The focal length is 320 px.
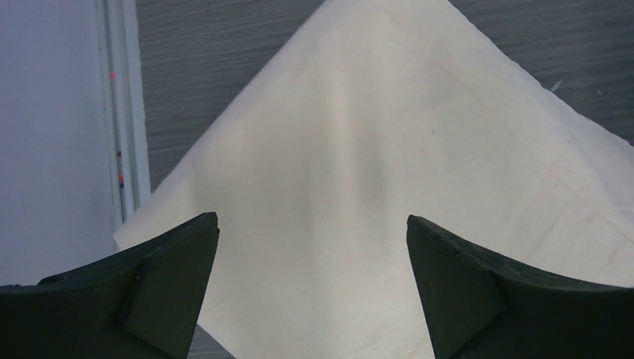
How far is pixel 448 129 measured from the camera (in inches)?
9.59

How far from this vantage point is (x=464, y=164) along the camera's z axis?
0.24m

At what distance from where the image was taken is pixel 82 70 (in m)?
0.37

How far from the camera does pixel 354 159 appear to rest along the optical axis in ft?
0.83

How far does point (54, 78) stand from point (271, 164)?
0.876 ft

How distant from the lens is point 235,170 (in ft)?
0.85

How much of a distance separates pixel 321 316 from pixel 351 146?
0.459 feet

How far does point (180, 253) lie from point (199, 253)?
18 millimetres

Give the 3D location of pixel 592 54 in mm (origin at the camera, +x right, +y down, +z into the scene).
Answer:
(263, -122, 305)

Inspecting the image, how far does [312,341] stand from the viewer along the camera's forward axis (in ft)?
0.86

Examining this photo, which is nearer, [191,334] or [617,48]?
[191,334]

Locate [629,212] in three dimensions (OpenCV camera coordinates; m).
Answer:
(0.226, 0.022, 0.231)

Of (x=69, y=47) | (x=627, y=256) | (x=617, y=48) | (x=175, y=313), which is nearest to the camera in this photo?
(x=175, y=313)

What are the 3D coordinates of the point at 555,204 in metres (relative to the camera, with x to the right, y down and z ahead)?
(0.176, 0.017, 0.236)

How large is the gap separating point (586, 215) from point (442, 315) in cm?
20.0

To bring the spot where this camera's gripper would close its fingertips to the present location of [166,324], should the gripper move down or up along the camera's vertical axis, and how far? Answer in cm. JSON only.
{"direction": "down", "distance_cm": 2.6}

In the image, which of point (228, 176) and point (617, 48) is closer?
point (228, 176)

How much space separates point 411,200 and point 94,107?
1.234 feet

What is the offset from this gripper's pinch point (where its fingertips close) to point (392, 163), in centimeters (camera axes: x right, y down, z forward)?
(6.2, -3.2, 10.3)

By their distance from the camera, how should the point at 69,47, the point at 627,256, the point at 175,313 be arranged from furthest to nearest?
the point at 69,47 > the point at 627,256 > the point at 175,313

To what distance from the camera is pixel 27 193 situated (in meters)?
0.30

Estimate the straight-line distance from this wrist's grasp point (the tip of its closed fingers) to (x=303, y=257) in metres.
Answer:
0.12

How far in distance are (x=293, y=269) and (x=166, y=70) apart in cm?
26.3

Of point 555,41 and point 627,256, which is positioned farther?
point 555,41

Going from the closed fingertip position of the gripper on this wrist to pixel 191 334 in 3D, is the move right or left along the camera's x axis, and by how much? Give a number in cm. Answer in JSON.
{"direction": "left", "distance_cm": 4.4}

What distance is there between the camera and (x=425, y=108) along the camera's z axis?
0.804ft

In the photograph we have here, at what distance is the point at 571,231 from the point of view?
0.23 meters
